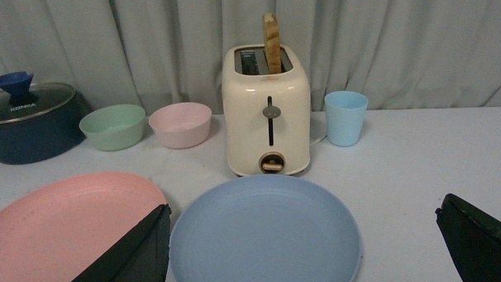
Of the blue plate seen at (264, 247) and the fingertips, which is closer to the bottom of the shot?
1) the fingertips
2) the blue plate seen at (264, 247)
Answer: 2
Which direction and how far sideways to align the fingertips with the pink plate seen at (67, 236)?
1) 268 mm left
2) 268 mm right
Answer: 1
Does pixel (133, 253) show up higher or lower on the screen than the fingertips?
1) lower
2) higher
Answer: 1
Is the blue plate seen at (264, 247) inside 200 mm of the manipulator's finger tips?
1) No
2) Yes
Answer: 1
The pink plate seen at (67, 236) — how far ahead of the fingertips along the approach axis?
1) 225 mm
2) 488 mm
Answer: 1
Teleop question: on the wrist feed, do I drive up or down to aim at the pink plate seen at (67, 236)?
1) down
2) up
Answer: 1
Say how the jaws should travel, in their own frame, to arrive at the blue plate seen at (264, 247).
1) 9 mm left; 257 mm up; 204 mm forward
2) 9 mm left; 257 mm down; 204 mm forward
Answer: 2
